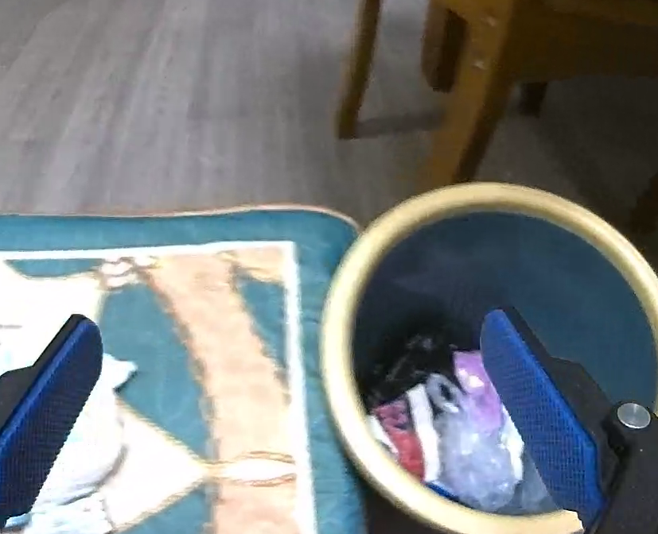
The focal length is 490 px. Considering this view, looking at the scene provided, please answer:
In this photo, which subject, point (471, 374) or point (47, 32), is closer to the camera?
point (471, 374)

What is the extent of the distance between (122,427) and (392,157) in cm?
59.8

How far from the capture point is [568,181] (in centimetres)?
74.4

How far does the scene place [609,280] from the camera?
348 mm

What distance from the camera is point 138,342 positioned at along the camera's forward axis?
1.031 feet

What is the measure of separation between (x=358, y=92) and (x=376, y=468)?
587 mm

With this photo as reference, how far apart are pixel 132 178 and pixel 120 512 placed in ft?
1.882

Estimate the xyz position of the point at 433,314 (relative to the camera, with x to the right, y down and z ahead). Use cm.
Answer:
(10.0, 4.7, 46.5)

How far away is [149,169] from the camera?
0.722 meters

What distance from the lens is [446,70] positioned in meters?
0.826

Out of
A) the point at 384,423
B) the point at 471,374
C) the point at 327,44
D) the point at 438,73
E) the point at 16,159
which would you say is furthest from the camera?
the point at 327,44

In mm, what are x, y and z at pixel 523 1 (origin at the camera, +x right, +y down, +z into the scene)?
(135, -171, 276)

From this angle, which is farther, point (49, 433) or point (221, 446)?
point (221, 446)

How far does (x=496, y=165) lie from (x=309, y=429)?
1.998 ft

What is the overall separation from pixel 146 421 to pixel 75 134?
2.189 feet

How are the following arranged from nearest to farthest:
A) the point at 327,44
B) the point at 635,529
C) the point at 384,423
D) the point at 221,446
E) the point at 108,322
1. the point at 635,529
2. the point at 221,446
3. the point at 108,322
4. the point at 384,423
5. the point at 327,44

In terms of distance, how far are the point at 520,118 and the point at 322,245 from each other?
64.2 centimetres

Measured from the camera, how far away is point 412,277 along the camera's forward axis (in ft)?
1.307

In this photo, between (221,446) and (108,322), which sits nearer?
(221,446)

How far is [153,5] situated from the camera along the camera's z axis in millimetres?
1045

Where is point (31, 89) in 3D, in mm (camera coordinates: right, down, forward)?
(-624, -351, 840)

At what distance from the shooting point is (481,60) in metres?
0.340

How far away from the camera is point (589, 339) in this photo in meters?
0.385
